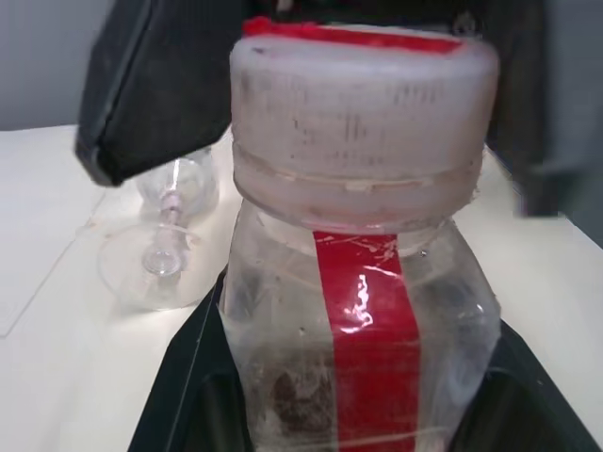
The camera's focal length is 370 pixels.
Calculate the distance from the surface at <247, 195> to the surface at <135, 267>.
25.7 centimeters

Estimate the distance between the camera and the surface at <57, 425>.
19.7 centimeters

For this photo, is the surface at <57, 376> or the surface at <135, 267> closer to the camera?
The surface at <57, 376>

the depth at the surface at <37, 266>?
30.3 centimeters

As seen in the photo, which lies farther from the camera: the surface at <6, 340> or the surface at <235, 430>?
The surface at <6, 340>

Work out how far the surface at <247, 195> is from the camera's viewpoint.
6.1 centimeters

